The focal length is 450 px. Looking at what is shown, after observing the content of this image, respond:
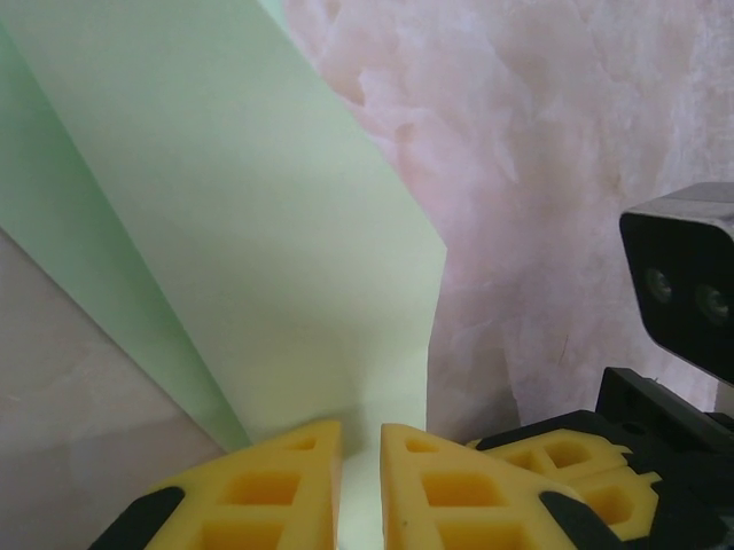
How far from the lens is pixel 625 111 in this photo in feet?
0.69

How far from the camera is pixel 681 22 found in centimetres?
25.4

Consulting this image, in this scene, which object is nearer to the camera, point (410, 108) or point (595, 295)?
point (410, 108)

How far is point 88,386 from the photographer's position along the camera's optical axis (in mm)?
80

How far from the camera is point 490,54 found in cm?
14.7

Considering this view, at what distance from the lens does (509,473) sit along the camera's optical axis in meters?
0.07

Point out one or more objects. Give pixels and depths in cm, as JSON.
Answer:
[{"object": "paper plane", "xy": [254, 206], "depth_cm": 8.8}]

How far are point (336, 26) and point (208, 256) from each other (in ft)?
0.22

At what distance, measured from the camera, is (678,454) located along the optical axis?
9.6 cm

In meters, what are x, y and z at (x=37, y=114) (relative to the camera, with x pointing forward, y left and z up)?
(0.074, 0.054, 0.027)

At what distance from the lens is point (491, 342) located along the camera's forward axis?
0.496 ft

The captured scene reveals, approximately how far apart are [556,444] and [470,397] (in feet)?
0.13

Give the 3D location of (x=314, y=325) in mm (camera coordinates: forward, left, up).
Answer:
(88, 9, -9)

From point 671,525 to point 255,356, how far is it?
0.276ft

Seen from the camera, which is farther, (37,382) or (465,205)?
(465,205)

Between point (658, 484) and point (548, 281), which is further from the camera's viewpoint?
point (548, 281)

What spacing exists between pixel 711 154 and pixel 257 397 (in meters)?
0.34

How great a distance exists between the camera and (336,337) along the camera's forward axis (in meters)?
0.09
